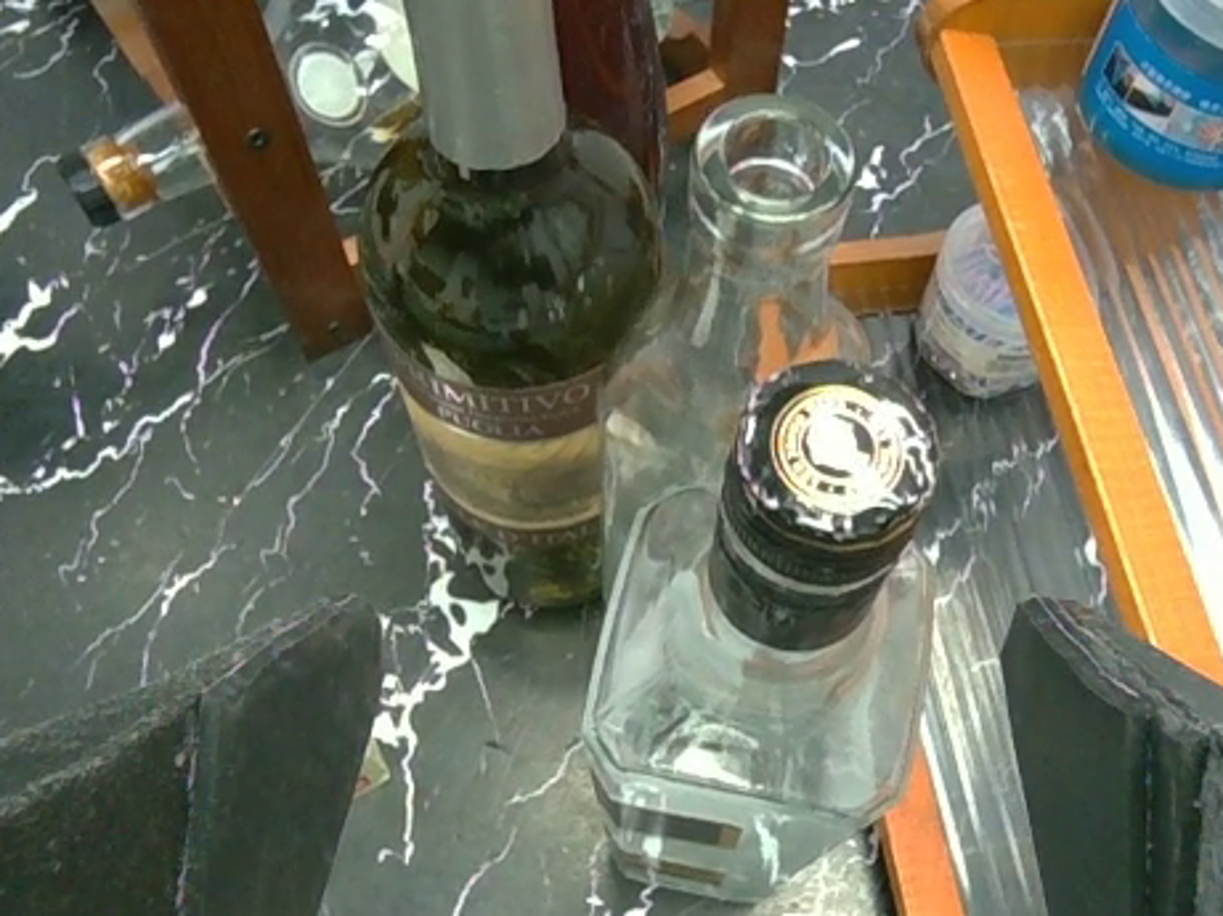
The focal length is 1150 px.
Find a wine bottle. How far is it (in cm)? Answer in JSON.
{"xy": [508, 232], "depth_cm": 25.2}
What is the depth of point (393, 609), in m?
0.425
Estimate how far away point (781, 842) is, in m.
0.264
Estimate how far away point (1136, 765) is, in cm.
10.2
